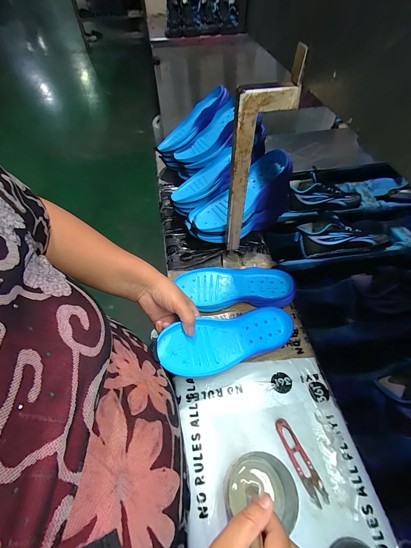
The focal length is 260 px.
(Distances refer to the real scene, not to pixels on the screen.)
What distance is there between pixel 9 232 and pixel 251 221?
0.46 metres

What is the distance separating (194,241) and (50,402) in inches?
19.00

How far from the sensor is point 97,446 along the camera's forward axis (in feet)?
0.72

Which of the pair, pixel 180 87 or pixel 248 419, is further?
pixel 180 87

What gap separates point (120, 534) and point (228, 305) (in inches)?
13.72

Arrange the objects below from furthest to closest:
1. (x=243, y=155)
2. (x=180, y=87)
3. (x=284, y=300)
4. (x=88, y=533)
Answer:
(x=180, y=87)
(x=284, y=300)
(x=243, y=155)
(x=88, y=533)

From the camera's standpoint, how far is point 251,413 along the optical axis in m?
0.39

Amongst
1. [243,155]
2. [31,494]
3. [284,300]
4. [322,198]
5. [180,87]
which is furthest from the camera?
[180,87]

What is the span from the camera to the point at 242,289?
1.682 feet

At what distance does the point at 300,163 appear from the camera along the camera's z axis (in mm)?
814

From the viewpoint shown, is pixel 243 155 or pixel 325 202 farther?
pixel 325 202

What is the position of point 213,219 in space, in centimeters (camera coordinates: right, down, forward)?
(1.8, -11.8, 55.1)

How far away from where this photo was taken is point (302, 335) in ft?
1.54

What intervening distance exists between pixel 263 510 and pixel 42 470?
202 millimetres

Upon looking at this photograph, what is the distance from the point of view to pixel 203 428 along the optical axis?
15.05 inches

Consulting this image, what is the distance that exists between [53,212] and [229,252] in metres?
0.33

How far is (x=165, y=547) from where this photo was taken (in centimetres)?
23.1

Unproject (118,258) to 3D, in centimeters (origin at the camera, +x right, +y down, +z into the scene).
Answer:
(-13.5, -2.3, 39.4)

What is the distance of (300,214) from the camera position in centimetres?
76.4

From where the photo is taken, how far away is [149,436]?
0.26 metres

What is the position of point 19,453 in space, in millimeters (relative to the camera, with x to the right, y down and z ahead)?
(-105, 101, 145)

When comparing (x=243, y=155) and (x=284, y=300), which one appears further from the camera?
(x=284, y=300)

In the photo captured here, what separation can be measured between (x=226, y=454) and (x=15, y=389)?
31.5cm
